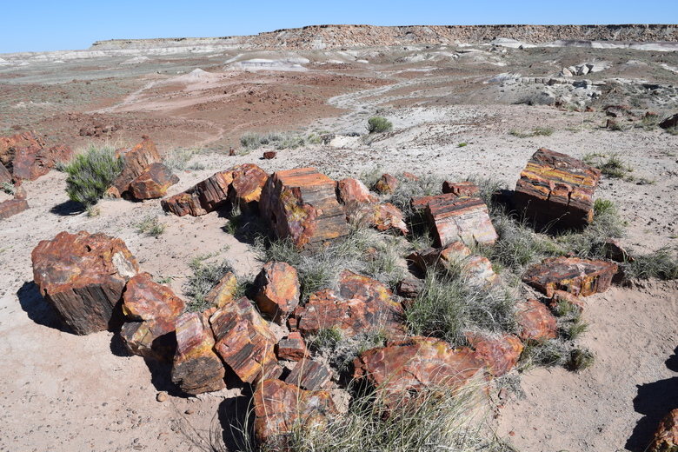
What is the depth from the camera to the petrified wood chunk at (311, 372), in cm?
329.1
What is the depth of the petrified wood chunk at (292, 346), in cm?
360.4
